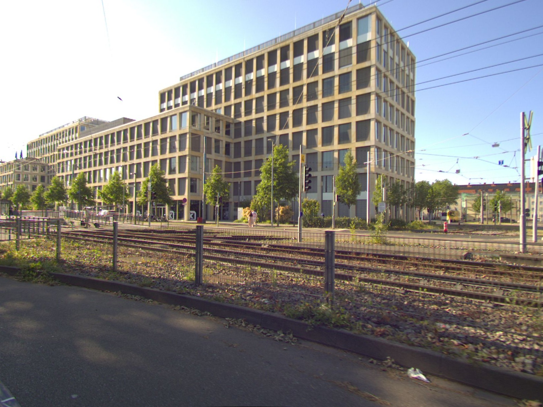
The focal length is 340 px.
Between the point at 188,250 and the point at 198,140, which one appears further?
the point at 198,140

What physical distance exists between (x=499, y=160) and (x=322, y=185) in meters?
28.3

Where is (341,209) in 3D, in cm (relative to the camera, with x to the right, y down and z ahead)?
(1034, 82, 5116)

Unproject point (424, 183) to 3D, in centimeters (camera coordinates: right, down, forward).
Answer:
(2262, -284, 5197)

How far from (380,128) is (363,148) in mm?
4179

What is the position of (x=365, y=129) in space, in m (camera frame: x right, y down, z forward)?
(13.36, -10.29, 49.31)

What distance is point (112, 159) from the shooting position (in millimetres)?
71945

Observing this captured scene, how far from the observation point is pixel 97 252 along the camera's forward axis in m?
11.1

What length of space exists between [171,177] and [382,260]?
53071 millimetres

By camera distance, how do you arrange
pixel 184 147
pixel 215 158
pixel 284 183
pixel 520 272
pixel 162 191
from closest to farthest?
pixel 520 272 → pixel 284 183 → pixel 162 191 → pixel 184 147 → pixel 215 158

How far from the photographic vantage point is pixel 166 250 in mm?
11573

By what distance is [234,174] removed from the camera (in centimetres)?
6451

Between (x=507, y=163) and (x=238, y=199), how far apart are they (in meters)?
43.8

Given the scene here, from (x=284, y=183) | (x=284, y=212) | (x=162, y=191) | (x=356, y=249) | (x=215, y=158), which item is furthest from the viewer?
(x=215, y=158)

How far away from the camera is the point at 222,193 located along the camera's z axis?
4280cm

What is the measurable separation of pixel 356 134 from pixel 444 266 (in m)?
43.0

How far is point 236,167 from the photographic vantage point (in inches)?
2532

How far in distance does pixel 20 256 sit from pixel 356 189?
90.7 feet

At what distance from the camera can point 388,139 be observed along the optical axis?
5270 cm

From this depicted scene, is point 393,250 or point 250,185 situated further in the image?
point 250,185

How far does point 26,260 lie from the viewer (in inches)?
318

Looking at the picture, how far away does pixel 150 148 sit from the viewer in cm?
6278
